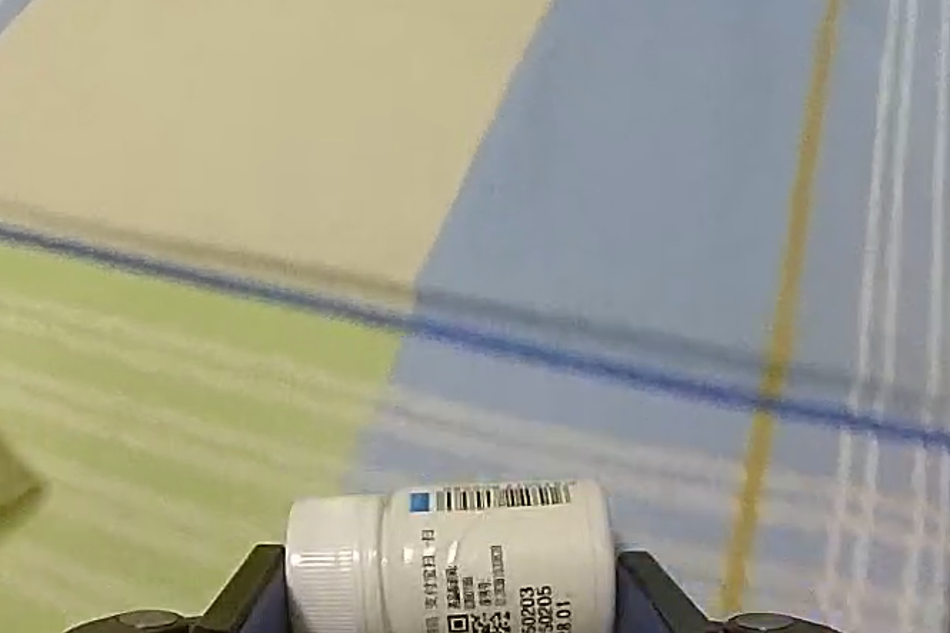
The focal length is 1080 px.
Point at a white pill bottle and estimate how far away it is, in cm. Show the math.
Position in the image: (456, 570)
Opposite edges: (284, 584), (615, 568)
Apparent size = √((615 − 284)² + (584 − 568)²) = 331 px
Real size ≈ 4.2 cm
Depth = focal length × real size ÷ apparent size = 1080 × 4.2 ÷ 331 = 13.7 cm
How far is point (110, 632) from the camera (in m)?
0.097
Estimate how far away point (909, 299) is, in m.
0.199
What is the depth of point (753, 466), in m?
0.181
